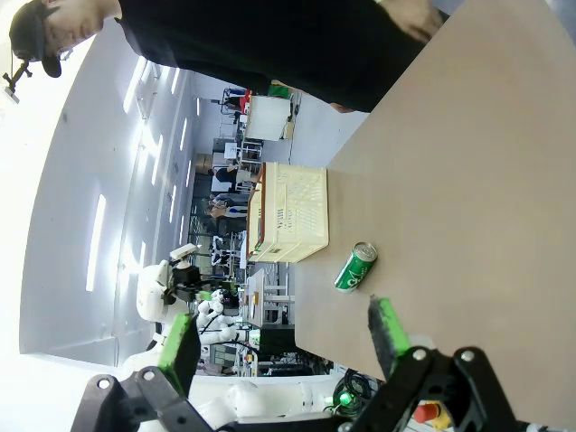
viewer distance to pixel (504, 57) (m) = 0.3
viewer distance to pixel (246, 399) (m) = 0.9
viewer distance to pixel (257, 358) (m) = 2.8
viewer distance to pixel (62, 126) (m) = 2.3
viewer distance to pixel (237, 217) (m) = 5.4
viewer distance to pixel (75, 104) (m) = 2.5
